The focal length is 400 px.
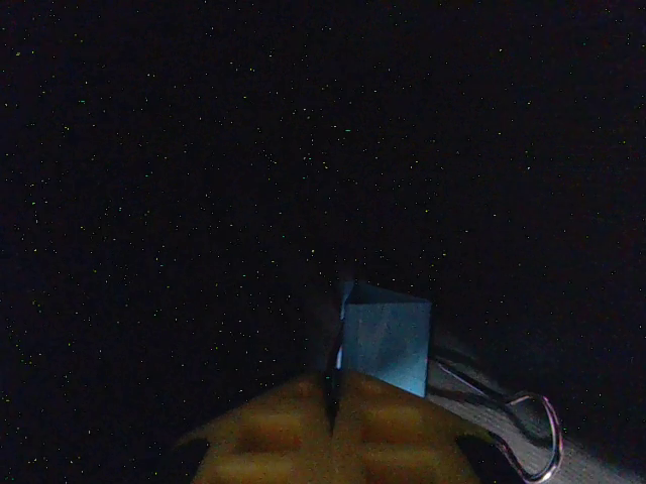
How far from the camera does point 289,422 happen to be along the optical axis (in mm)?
70

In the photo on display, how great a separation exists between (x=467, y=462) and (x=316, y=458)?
0.071ft

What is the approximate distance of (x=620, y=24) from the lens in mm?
97

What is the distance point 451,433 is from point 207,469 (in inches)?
1.48

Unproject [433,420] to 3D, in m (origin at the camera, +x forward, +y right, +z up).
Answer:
(0.067, 0.018, -0.031)

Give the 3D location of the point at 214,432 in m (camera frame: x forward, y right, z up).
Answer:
(0.065, -0.018, -0.031)

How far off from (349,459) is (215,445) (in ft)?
0.069

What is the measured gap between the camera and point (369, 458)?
5.7cm

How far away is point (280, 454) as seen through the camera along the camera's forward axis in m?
0.059

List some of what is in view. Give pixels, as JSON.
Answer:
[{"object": "blue binder clip", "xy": [387, 338]}]

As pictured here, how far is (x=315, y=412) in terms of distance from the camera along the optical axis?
7.0cm

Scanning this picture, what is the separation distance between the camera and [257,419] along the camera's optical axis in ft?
0.231

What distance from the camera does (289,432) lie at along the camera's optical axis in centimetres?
7.1

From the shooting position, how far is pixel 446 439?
2.40 inches
